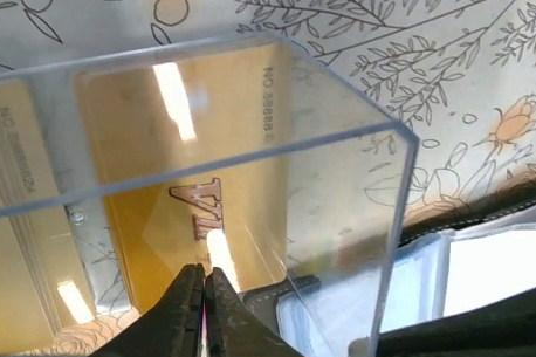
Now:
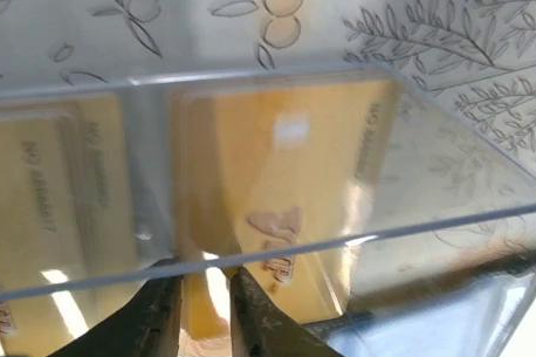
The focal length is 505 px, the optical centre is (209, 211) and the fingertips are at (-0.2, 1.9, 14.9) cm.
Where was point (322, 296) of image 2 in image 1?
[262, 263]
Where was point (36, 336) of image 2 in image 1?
out of view
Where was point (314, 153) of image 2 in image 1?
[220, 121]
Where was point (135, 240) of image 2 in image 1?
[68, 221]
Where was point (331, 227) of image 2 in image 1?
[253, 193]
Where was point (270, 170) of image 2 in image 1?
[182, 141]
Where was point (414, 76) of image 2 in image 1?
[309, 41]
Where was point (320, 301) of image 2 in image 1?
[261, 267]
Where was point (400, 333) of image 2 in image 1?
[348, 294]
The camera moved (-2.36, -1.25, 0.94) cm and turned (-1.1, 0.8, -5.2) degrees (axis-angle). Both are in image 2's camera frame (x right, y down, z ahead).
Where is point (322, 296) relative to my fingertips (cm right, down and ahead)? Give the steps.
Match in image 1: (262, 263)
Lens distortion: small
Corrected for the turn = (262, 263) rotated by (1.1, -0.8, 5.2) degrees = (250, 257)
Disparity in x = 250 - 322 = -72 px
Pixels from centre = 250 - 209 = 41 px
Depth = (focal length * move right - pixels from centre * move ahead) / disparity = (505 * (-2.36) - 41 * 0.94) / (-72) = (-1191.8 - 38.54) / (-72) = -1230.34 / (-72) = 17.1 cm
Right of the camera = (x - centre x) * depth / focal length = (322 - 209) * 17.1 / 505 = 3.8 cm
Down from the camera = (y - centre y) * depth / focal length = (296 - 211) * 17.1 / 505 = 2.9 cm
Offset = (right, down, depth) - fingertips = (3.8, 2.9, 17.1) - (-0.2, 1.9, 14.9) = (4.0, 1.0, 2.2) cm
If I closed now, would that point be between the fingertips? no
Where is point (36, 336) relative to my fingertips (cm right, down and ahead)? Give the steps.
Match in image 1: out of view, so can't triangulate
Depth by eye: about 14.4 cm
Right of the camera = (x - centre x) * depth / focal length = (36 - 209) * 14.4 / 505 = -4.9 cm
Down from the camera = (y - centre y) * depth / focal length = (336 - 211) * 14.4 / 505 = 3.6 cm
Offset = (right, down, depth) - fingertips = (-4.9, 3.6, 14.4) - (-0.2, 1.9, 14.9) = (-4.7, 1.7, -0.5) cm
If I closed now, would that point be between the fingertips? maybe
